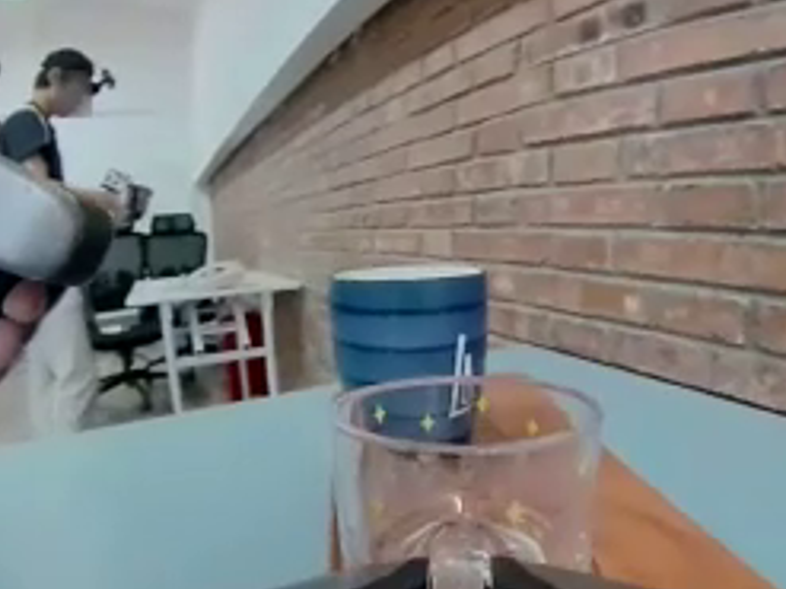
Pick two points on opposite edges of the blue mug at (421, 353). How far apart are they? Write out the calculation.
True span ~ 6.7 cm
Edge pixels: (335, 353), (485, 353)
Span in the image = 485 - 335 = 150 px
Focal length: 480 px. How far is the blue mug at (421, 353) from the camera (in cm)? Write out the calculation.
Distance = focal length * true span / span in the image = 480 * 6.7 / 150 = 21.4 cm
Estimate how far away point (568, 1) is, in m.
0.566
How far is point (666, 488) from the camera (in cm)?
32.5
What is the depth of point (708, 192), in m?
0.462
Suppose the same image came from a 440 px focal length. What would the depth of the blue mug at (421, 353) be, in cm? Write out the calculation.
Distance = focal length * true span / span in the image = 440 * 6.7 / 150 = 19.7 cm
